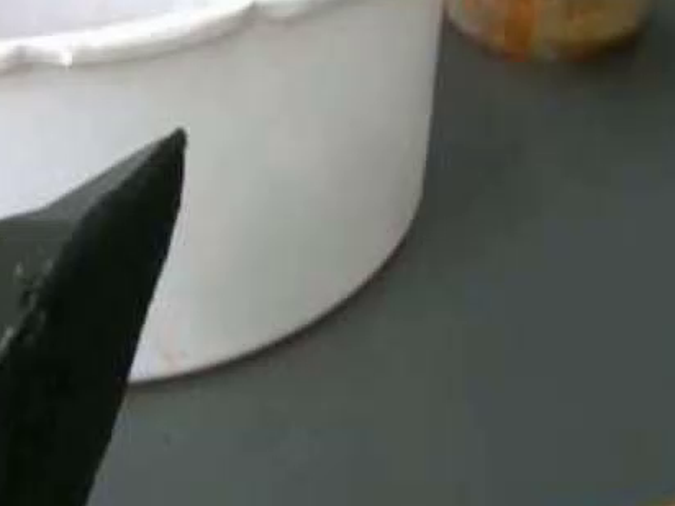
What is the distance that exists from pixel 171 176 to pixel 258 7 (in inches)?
3.33

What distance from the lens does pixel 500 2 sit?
0.393 metres

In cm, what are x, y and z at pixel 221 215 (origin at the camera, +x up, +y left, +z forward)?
(0.8, 3.1, 22.4)

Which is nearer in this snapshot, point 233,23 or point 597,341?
point 233,23

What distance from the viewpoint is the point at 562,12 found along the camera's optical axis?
0.376 meters

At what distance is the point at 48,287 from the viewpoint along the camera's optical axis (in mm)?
90

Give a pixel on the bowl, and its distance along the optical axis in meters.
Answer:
[131,66], 0.198 meters

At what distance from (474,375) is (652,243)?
3.30 inches

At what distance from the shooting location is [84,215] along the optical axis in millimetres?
101

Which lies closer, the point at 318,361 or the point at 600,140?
the point at 318,361

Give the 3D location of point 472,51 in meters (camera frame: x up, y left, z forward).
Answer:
(0.080, -0.072, 0.410)

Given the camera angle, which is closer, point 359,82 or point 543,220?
point 359,82

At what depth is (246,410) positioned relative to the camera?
0.238 meters

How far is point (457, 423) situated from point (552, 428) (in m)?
0.026

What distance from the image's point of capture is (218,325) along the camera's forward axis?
244 millimetres

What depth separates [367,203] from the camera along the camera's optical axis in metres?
0.253

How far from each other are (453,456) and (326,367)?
49 millimetres

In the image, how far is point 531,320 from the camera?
25.0 cm
